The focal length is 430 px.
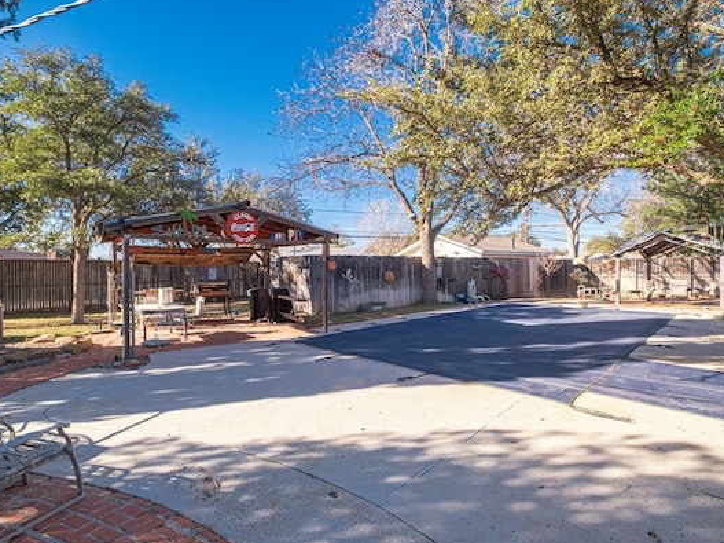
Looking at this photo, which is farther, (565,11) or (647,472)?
(565,11)

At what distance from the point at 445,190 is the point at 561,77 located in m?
4.71

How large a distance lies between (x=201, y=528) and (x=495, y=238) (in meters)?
33.5

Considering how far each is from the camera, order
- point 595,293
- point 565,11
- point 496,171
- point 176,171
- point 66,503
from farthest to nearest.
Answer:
point 595,293 > point 176,171 > point 496,171 > point 565,11 > point 66,503

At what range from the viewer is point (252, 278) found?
1957 centimetres

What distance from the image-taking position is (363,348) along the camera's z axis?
818 centimetres

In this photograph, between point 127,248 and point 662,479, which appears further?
point 127,248

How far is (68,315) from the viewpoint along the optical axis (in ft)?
45.5

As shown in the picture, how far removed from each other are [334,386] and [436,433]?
6.23 feet

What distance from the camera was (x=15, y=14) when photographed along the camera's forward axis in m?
8.99

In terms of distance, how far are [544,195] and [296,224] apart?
5.32 m

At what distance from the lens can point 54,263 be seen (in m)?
14.9

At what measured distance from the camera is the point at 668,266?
66.2 ft

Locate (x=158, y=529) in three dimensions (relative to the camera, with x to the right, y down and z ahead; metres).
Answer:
(-1.17, 1.49, 2.46)

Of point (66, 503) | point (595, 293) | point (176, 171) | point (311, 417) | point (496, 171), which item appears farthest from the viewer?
point (595, 293)

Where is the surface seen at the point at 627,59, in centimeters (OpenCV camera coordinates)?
(412, -329, 676)

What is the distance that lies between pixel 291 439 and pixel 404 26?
16.9 metres

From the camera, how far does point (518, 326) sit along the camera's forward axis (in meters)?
10.9

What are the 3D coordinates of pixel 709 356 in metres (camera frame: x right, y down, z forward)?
(5.70, 1.40, 7.12)

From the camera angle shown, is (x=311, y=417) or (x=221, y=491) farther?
(x=311, y=417)

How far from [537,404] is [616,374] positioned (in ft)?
6.86

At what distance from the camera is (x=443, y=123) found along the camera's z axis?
9357 mm

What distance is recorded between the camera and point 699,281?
63.7ft
